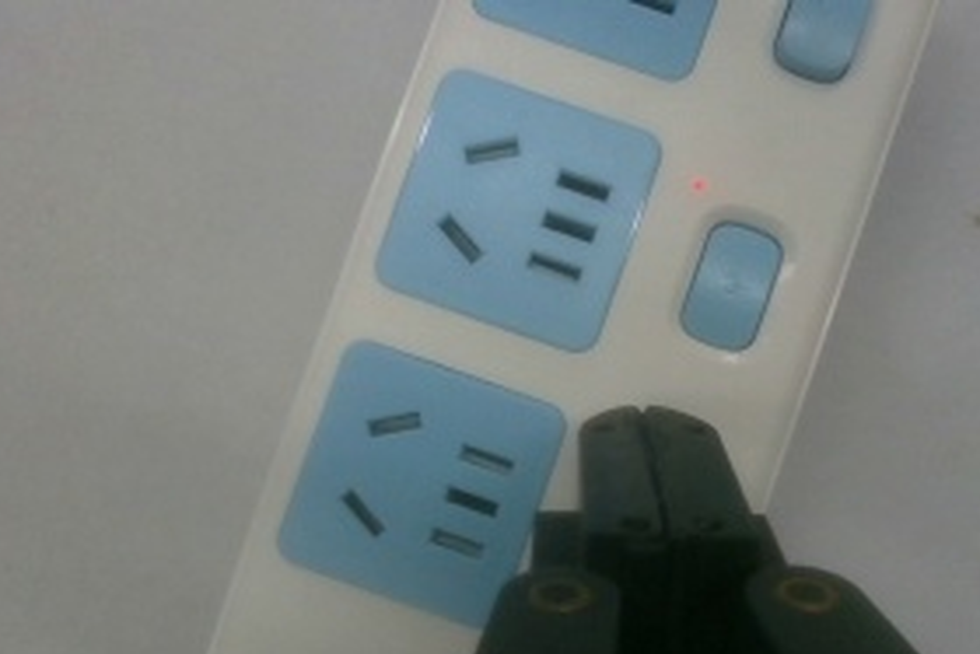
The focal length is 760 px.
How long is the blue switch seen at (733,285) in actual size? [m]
about 0.018 metres

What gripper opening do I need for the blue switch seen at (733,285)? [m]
about 0.011 metres

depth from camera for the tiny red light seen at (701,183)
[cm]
about 11.0 centimetres

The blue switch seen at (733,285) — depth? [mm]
about 110 millimetres

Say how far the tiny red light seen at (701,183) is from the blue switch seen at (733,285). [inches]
about 0.6 inches

